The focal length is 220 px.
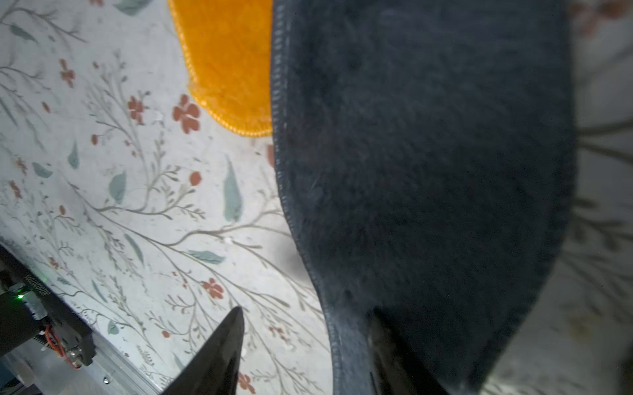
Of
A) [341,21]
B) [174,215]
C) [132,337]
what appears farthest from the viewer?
[132,337]

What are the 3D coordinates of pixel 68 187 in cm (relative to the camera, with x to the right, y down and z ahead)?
(-18.5, -0.5, 17.2)

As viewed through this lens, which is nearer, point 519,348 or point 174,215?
point 519,348

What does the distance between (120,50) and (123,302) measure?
0.194 meters

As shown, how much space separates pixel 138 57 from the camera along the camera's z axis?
10.5cm

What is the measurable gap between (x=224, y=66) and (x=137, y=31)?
5.6 cm

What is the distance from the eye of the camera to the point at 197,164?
4.35 inches

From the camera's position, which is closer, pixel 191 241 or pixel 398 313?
pixel 398 313

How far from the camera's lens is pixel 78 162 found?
15.5 centimetres

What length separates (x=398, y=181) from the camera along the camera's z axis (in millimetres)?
75

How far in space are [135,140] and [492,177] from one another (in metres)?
0.163

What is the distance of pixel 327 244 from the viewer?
0.303 feet

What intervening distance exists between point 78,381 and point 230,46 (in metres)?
0.468

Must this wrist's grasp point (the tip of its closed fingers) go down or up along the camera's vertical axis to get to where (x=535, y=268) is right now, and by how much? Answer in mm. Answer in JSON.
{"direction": "up", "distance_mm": 30}

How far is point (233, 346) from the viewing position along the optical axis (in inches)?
3.23

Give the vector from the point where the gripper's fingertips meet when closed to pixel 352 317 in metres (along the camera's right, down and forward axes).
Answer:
(0.019, -0.001, 0.001)

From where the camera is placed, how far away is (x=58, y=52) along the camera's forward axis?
0.127 metres

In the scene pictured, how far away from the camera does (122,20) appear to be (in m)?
0.102

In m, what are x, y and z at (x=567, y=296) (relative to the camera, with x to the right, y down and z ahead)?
(0.078, 0.028, 0.066)

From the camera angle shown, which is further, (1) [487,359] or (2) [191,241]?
(2) [191,241]

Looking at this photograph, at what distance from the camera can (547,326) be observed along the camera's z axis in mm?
71

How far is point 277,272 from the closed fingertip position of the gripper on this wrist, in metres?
0.027

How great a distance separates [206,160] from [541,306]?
0.448ft

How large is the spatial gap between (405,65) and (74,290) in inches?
14.01

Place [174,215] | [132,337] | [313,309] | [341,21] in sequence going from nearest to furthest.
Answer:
[341,21] → [313,309] → [174,215] → [132,337]

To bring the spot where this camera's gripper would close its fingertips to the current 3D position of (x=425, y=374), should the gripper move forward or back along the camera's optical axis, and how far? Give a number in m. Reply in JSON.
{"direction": "back", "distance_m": 0.035}

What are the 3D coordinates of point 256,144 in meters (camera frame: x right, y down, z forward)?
(-0.021, -0.020, 0.094)
